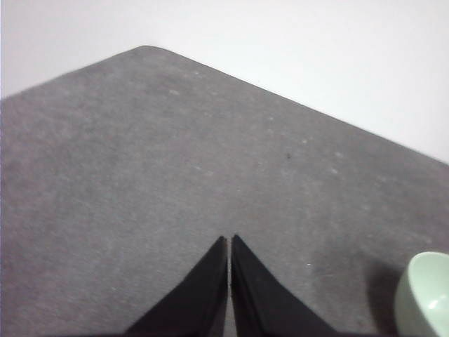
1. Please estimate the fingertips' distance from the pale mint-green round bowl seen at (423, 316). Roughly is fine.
~18cm.
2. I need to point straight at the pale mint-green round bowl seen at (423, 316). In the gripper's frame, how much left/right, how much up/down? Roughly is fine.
13cm to the right, 10cm down.
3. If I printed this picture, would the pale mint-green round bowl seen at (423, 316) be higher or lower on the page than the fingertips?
Lower.
